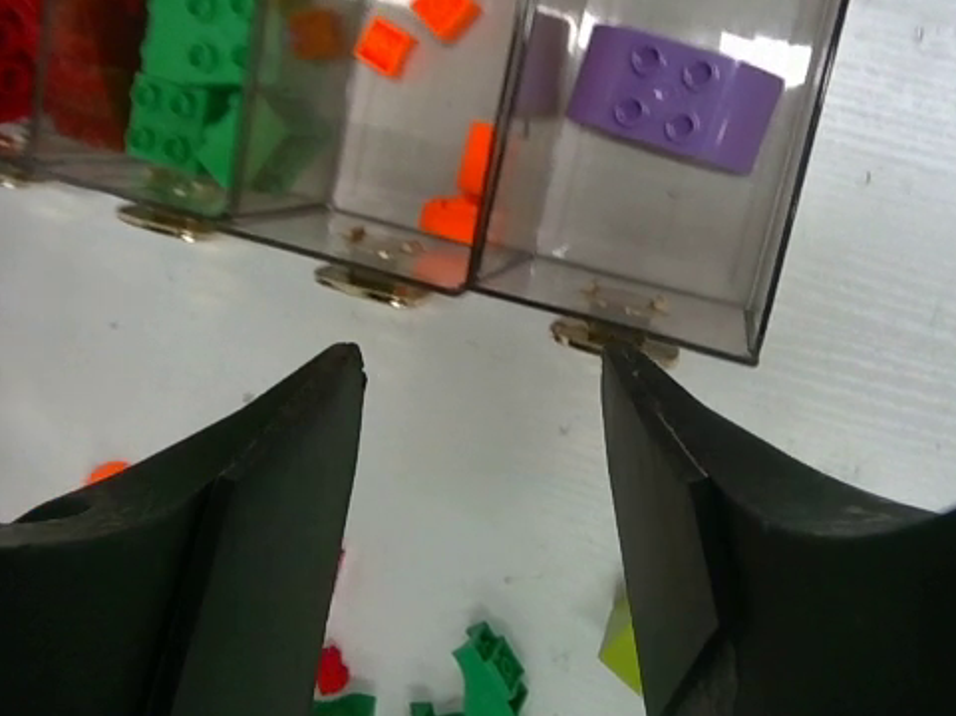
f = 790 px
<question>Which side of the small orange brick located at (446, 6) would I tap, left or right as seen in the image, to move it closer to the purple brick located at (670, 96)?</question>
<answer>left</answer>
<question>To crop the purple brick located at (670, 96) out of this picture while leaving the small orange brick located at (446, 6) in, which edge, right or left, should the crop come from?</question>
<answer>right</answer>
<question>When resizing the outline of the small orange brick located at (446, 6) to match the purple brick located at (670, 96), would a scale factor above 1 be an error?</question>
<answer>no</answer>
